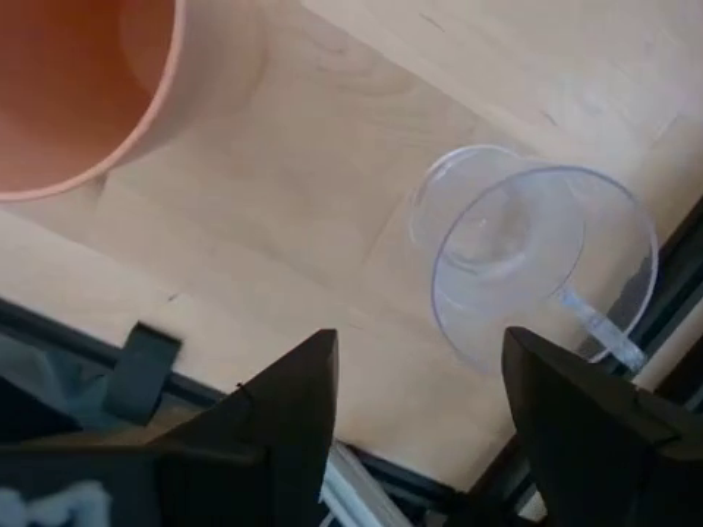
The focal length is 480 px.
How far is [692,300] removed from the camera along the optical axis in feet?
0.737

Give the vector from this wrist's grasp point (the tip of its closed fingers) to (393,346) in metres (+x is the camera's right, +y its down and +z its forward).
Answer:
(0.007, 0.025, 0.144)

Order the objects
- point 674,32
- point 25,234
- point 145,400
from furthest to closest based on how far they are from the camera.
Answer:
point 145,400 > point 25,234 > point 674,32

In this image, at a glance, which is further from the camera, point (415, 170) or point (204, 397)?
point (204, 397)

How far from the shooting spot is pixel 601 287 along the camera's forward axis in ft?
0.794

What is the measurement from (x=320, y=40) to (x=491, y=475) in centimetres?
25.4

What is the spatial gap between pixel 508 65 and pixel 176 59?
0.165 metres

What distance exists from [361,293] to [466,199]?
70 millimetres

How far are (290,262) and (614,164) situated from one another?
6.43 inches

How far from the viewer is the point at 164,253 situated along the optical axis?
0.234 metres

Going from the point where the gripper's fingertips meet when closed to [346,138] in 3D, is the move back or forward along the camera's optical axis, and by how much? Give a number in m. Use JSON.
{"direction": "forward", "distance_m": 0.106}

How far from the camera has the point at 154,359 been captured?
0.808 ft

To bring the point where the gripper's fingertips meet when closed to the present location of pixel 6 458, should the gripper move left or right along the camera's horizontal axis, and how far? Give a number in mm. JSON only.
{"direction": "left", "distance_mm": 41}

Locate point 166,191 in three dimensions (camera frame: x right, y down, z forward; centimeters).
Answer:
(-8.5, -3.4, 22.3)

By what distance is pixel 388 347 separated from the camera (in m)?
0.253

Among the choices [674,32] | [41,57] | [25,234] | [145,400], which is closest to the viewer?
[41,57]

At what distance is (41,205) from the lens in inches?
8.84

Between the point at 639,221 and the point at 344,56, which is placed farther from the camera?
the point at 639,221

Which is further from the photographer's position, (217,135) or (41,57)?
(217,135)

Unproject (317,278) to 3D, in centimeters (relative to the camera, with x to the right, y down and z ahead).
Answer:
(-1.7, 0.8, 23.9)

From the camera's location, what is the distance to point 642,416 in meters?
0.062

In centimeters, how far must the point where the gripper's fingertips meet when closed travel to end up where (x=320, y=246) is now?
13.1

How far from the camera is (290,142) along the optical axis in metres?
0.215

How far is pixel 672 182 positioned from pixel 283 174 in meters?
0.189

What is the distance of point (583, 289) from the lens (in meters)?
0.242

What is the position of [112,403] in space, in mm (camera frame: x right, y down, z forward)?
(-127, 74, 256)

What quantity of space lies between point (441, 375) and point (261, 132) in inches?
6.21
